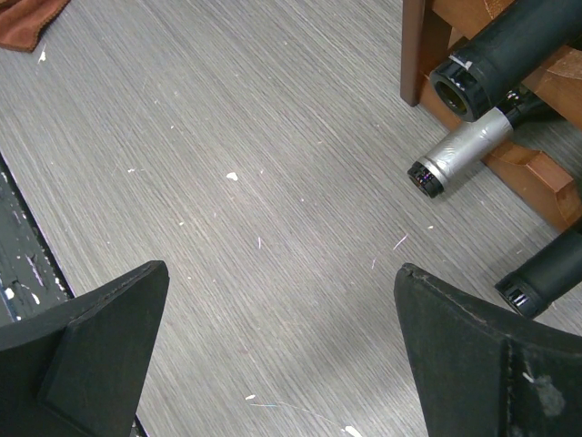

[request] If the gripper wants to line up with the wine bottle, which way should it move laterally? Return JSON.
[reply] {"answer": "right"}
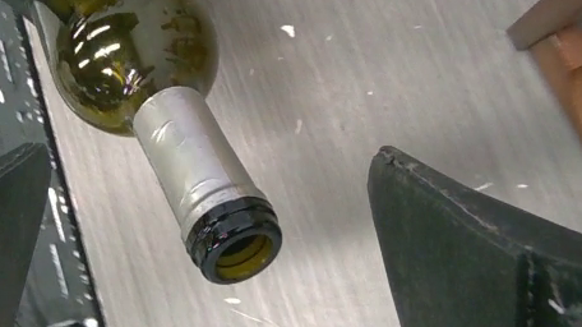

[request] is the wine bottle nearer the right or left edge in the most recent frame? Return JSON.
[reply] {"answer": "left"}
